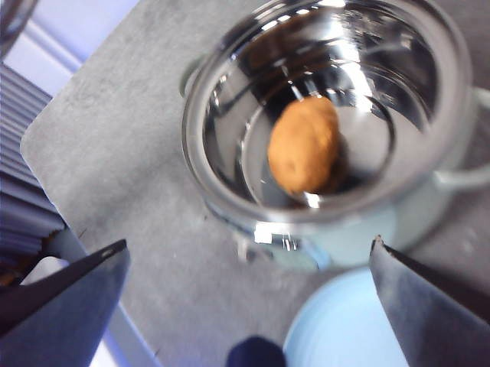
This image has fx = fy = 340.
Is the gripper more to the left than the potato at 304,144 is?
=> Yes.
Along the approach direction, how far is the potato at 304,144 past the fingertips, in cm?
=> 17.5 centimetres.
